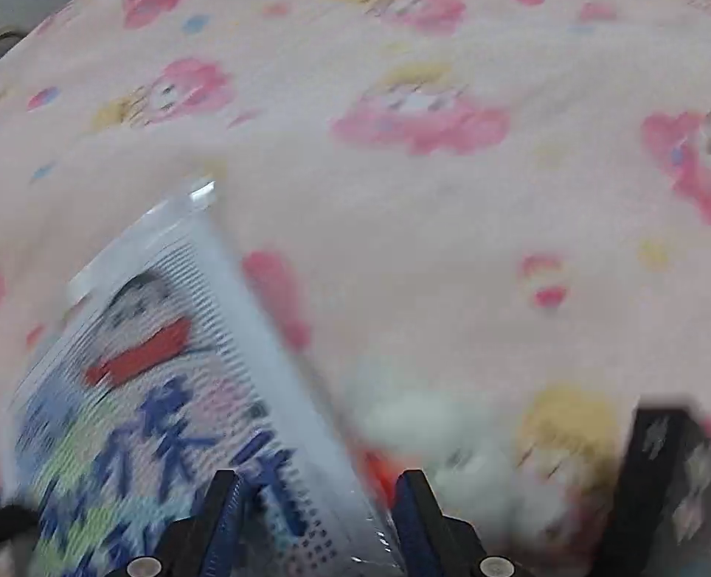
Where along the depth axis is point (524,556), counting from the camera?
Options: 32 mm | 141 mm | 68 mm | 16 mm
141 mm
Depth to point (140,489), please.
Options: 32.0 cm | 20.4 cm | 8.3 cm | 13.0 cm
13.0 cm
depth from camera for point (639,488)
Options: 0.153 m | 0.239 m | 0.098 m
0.098 m
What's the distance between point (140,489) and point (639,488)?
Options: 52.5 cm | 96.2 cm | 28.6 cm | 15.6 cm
15.6 cm
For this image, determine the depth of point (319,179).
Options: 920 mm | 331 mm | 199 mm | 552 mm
199 mm
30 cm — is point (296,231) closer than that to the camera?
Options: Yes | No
Yes
